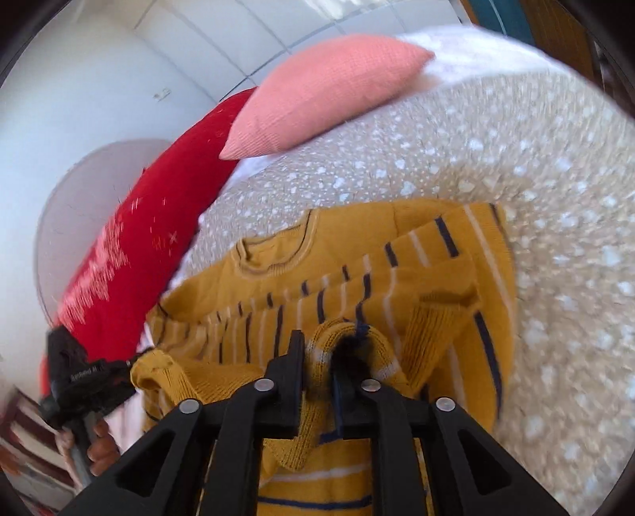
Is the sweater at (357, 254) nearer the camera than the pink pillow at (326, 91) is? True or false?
true

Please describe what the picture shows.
The picture shows a black gripper at a striped garment lying on a bed, with cushions nearby and part of a person's hand visible at the left.

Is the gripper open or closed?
The gripper is partly open, with fabric bunched between its jaws.

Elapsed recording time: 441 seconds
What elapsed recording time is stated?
441 seconds

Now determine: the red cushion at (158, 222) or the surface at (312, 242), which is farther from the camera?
the red cushion at (158, 222)

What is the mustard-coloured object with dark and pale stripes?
It is a knitted sweater.

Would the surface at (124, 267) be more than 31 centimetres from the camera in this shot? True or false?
true

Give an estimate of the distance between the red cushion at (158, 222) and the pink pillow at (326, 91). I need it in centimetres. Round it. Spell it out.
forty-five centimetres

